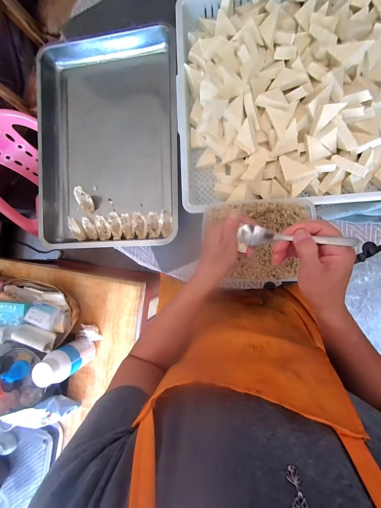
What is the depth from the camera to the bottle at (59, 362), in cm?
57.7
